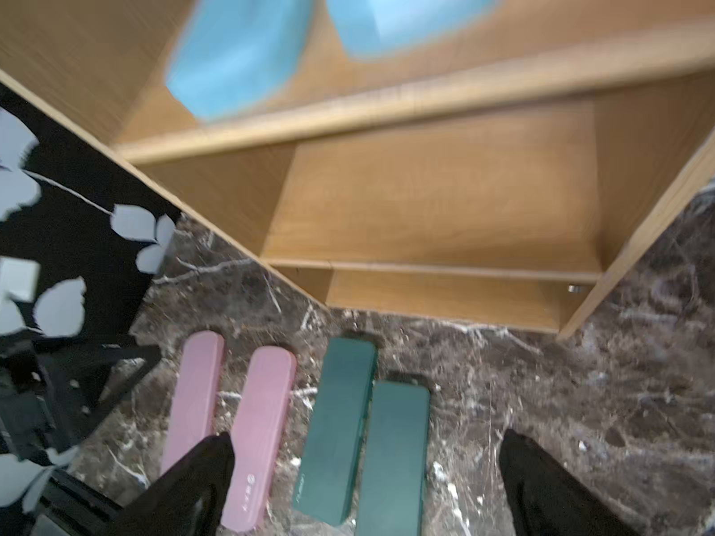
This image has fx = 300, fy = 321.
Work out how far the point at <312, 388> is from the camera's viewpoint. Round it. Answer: ~44 cm
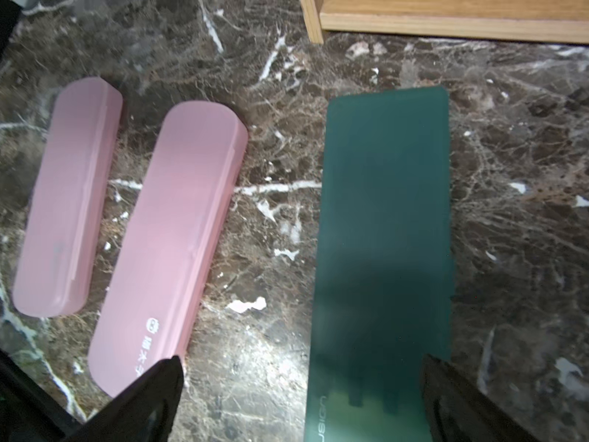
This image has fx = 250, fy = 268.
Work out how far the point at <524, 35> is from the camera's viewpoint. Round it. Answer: ~14 cm
